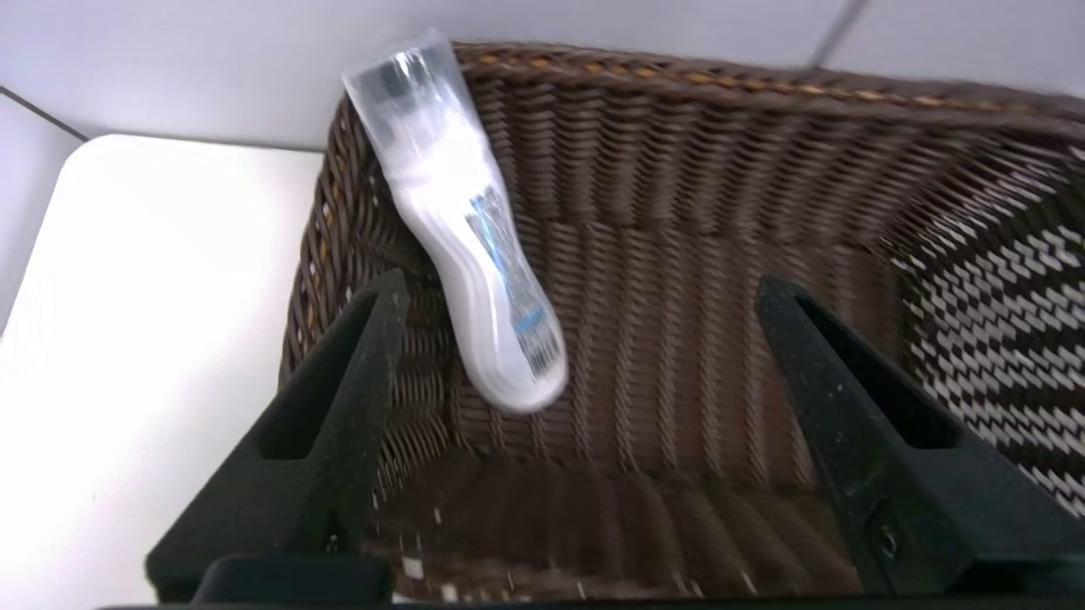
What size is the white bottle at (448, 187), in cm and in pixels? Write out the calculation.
Physical size ≈ 15.2 cm
Edge pixels: (391, 49), (541, 407)
Apparent size = √((541 − 391)² + (407 − 49)²) = 388 px
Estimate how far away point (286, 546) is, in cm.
6.3
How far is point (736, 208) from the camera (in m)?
0.274
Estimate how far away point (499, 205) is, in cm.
21.4
